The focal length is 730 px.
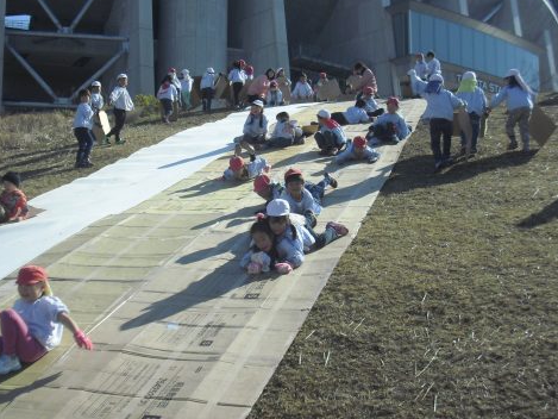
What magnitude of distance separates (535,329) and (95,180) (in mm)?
9211

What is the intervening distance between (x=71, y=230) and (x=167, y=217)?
1.32 m

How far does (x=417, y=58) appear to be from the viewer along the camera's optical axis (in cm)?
2273

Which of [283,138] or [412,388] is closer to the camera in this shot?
[412,388]

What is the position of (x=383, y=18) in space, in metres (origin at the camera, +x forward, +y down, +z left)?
(40.27, -10.54, -5.78)

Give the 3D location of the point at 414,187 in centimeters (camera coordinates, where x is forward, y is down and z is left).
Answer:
(1076, -32, -199)

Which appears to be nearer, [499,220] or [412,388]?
[412,388]

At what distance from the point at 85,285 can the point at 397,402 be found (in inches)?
158

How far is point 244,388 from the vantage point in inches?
214

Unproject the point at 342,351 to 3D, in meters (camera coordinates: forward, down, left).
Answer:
(5.79, 1.12, -0.50)

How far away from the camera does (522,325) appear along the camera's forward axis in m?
5.81

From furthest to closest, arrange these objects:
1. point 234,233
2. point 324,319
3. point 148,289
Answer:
1. point 234,233
2. point 148,289
3. point 324,319

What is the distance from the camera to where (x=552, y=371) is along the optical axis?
5.08 meters

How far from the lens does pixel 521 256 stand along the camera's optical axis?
729 centimetres

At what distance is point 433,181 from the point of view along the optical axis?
1105cm

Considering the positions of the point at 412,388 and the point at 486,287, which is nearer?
the point at 412,388

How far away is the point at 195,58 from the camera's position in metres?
34.0

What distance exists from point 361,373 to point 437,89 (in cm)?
705

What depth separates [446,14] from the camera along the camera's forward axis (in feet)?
140

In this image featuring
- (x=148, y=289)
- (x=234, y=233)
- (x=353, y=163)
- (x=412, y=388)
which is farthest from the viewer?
(x=353, y=163)

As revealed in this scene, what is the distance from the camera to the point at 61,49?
3650 cm

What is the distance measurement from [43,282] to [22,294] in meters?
0.20

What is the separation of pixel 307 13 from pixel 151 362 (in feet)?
134
